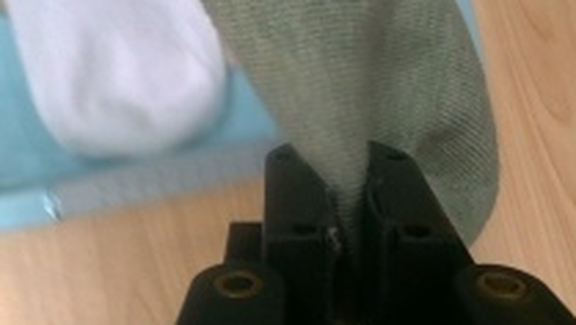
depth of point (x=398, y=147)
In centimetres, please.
Around 11.1 centimetres.
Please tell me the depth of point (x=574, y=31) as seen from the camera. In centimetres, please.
Around 30.6 centimetres.
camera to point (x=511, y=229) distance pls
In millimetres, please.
Around 294 millimetres.
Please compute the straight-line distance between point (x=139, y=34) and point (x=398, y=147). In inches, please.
Around 6.2 inches.
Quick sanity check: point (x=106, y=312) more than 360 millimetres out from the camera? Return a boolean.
False
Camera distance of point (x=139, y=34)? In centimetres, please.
Around 23.9 centimetres.
